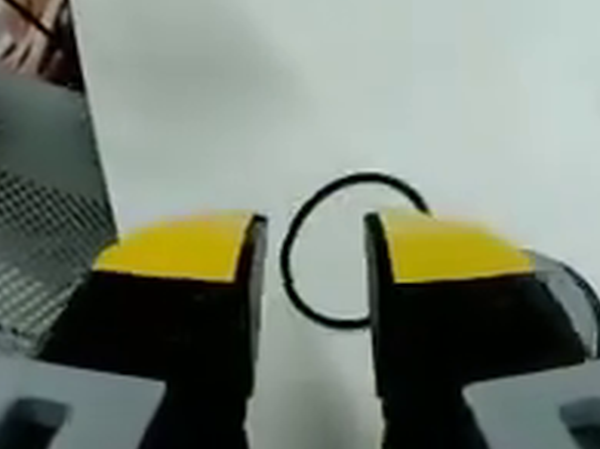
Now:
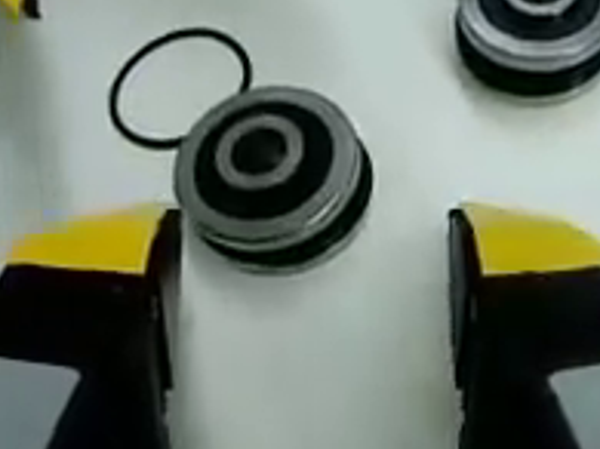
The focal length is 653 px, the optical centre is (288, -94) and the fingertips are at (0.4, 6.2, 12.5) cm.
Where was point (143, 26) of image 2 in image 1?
[288, 179]
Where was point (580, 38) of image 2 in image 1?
out of view
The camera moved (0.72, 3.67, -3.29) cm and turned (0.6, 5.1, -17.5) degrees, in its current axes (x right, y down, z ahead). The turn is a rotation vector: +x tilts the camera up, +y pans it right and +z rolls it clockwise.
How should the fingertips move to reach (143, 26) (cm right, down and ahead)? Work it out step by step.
In image 1: (288, 179)
Lens distortion: too large to triangulate
Depth by eye ≈ 20.8 cm
Right of the camera ≈ -4.8 cm
Down from the camera ≈ 3.9 cm
From the fingertips = (right, down, depth) − fingertips = (-4.8, 3.9, 20.8) − (0.4, 6.2, 12.5) = (-5.2, -2.3, 8.3) cm
If I closed now, would that point be between the fingertips? no
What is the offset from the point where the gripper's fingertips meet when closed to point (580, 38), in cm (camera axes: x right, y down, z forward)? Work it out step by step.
In image 1: out of view, so can't triangulate
Depth by eye ≈ 13.9 cm
Right of the camera ≈ 6.8 cm
Down from the camera ≈ 3.1 cm
From the fingertips = (right, down, depth) − fingertips = (6.8, 3.1, 13.9) − (0.4, 6.2, 12.5) = (6.4, -3.1, 1.4) cm
If I closed now, would that point be between the fingertips? no
